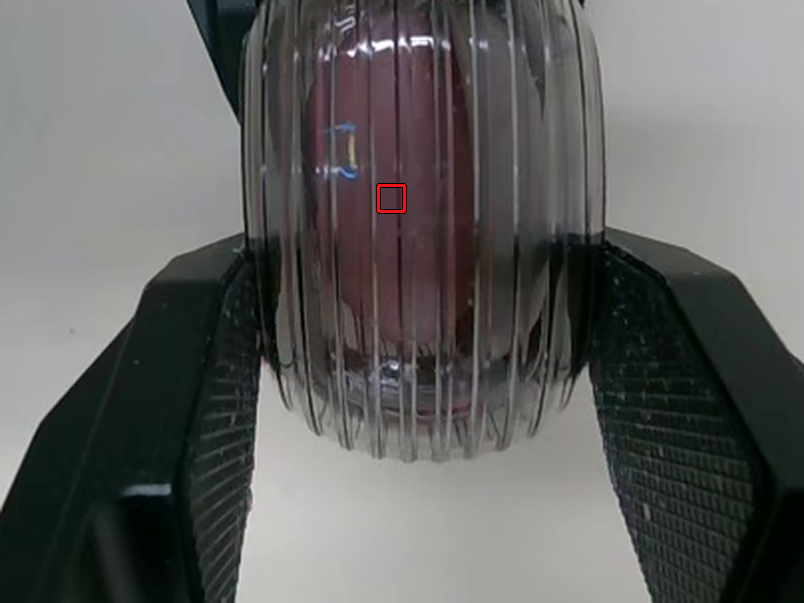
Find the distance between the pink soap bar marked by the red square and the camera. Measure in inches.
3.2

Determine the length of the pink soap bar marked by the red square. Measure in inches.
1.4

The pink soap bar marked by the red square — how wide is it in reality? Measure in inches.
0.7

